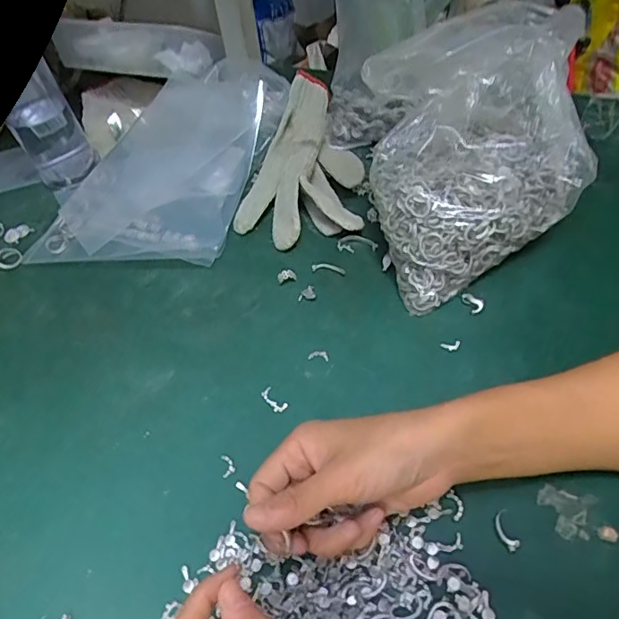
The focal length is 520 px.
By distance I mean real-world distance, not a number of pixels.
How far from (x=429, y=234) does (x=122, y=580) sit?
12.37 inches

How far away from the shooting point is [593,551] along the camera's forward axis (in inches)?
12.04

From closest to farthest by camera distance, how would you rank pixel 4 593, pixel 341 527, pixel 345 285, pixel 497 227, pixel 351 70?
1. pixel 341 527
2. pixel 4 593
3. pixel 497 227
4. pixel 345 285
5. pixel 351 70

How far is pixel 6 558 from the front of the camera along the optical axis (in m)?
0.337

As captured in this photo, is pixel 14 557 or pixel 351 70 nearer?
pixel 14 557

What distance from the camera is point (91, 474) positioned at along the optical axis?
1.207ft

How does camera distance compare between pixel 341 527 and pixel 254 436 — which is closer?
pixel 341 527

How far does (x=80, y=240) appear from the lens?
19.80 inches

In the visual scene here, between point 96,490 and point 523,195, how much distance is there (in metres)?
0.377

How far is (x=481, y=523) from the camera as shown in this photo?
32.0cm

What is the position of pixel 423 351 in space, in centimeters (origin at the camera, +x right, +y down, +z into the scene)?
(8.8, 3.2, 40.4)

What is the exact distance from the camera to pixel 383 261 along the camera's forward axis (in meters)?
0.456

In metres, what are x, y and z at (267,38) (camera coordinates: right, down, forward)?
(-0.149, -0.971, 1.873)

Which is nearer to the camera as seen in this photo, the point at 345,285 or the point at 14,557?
the point at 14,557

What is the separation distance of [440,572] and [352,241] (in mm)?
278

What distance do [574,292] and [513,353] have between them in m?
0.077

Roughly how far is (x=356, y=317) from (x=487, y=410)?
0.158 m

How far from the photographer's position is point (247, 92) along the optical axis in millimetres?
537

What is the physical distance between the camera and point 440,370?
1.300 feet

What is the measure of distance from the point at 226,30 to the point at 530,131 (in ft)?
1.167

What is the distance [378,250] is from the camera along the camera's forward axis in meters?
0.474

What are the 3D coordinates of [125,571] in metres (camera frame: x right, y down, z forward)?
(-0.115, 0.163, 0.326)

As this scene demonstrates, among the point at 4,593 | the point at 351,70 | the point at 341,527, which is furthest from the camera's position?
the point at 351,70
